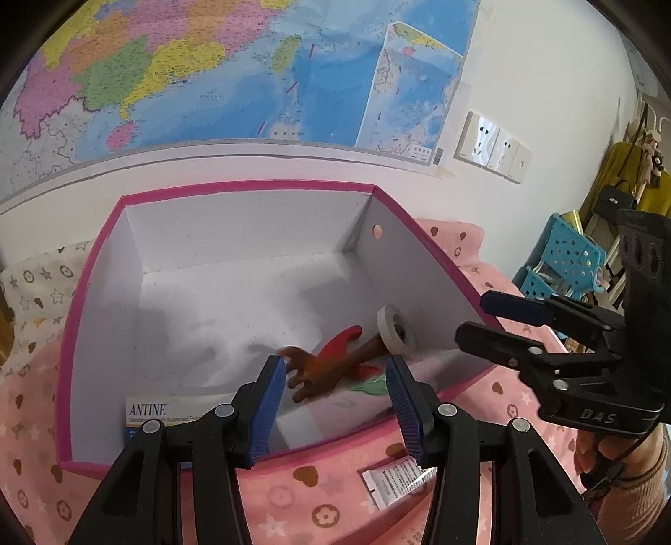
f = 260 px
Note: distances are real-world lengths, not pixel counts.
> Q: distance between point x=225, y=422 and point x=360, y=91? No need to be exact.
approximately 0.32 metres
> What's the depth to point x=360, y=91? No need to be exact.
approximately 0.22 metres
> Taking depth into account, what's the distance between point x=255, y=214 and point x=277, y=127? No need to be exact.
approximately 0.10 metres
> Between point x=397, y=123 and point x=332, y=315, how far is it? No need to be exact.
approximately 0.25 metres
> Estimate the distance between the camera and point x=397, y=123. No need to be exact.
approximately 0.27 metres
